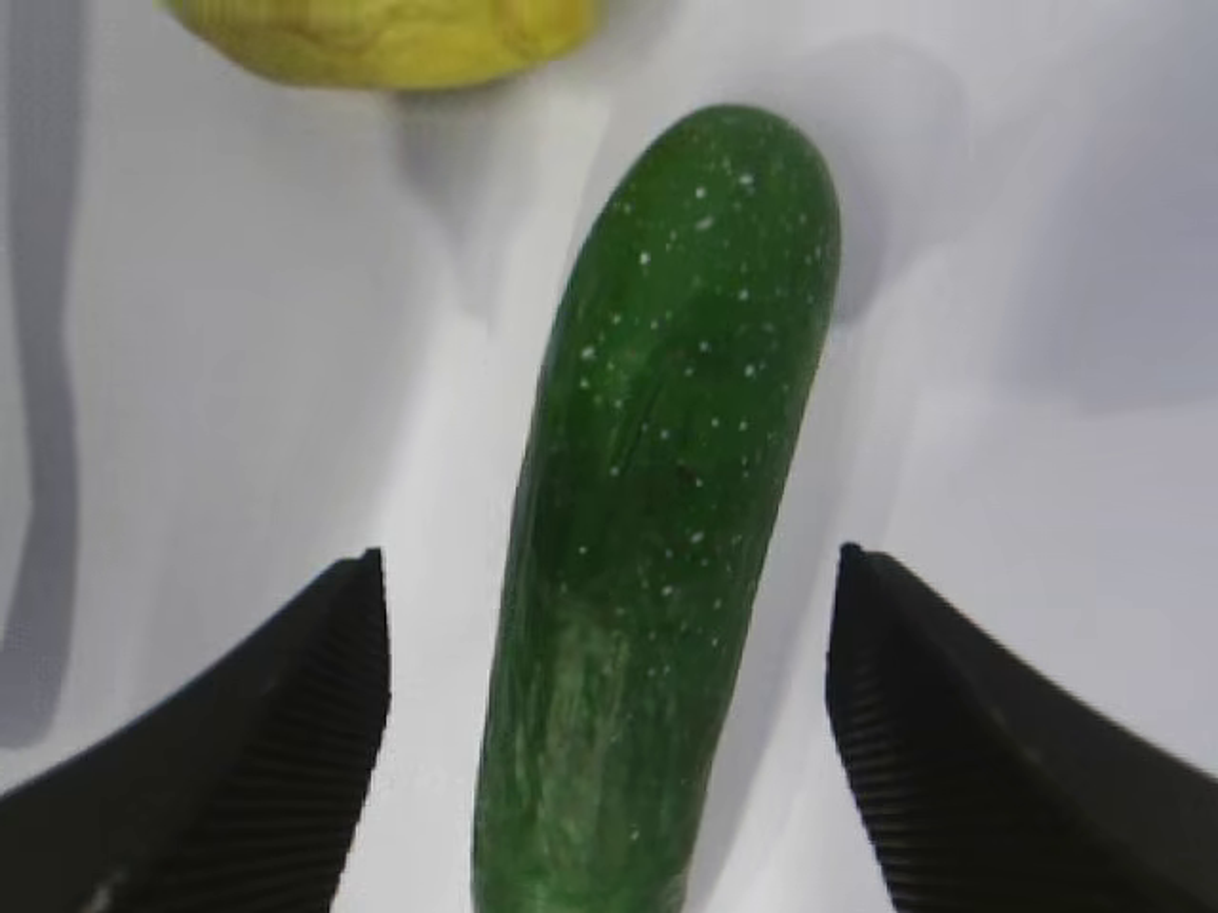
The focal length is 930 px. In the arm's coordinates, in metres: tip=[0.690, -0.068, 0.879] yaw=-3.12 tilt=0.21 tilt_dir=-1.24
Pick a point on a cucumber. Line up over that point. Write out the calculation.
Cucumber: pixel (667, 516)
Spot straight below the gripper: (611, 550)
Error right in the picture ≈ 0.008 m
Error up in the picture ≈ 0.005 m
Picture right, in the arm's axes = (cos(yaw), sin(yaw)) = (cos(-3.12), sin(-3.12)) = (-1.000, -0.022)
Picture up, in the arm's axes = (-sin(yaw), cos(yaw)) = (0.022, -1.000)
Move = error right · picture right + error up · picture up = 0.008 · (-1.000, -0.022) + 0.005 · (0.022, -1.000) = (-0.008, -0.005) m
Target = tip + move = (0.690, -0.068) + (-0.008, -0.005) = (0.682, -0.073) m
Distance to move = √((-0.008)² + (-0.005)²) = 0.009 m
Already lined up (within 0.02 m)? 0.009 < 0.02, so yes
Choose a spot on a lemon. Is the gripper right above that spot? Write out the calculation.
Lemon: pixel (383, 38)
Spot straight below the gripper: (611, 550)
Error right in the picture ≈ -0.032 m
Error up in the picture ≈ 0.074 m
Picture right, in the arm's axes = (cos(yaw), sin(yaw)) = (cos(-3.12), sin(-3.12)) = (-1.000, -0.022)
Picture up, in the arm's axes = (-sin(yaw), cos(yaw)) = (0.022, -1.000)
Move = error right · picture right + error up · picture up = -0.032 · (-1.000, -0.022) + 0.074 · (0.022, -1.000) = (0.034, -0.073) m
Target = tip + move = (0.690, -0.068) + (0.034, -0.073) = (0.724, -0.141) m
Distance to move = √(0.034² + (-0.073)²) = 0.081 m
Lined up (within 0.02 m)? 0.081 ≥ 0.02, so no
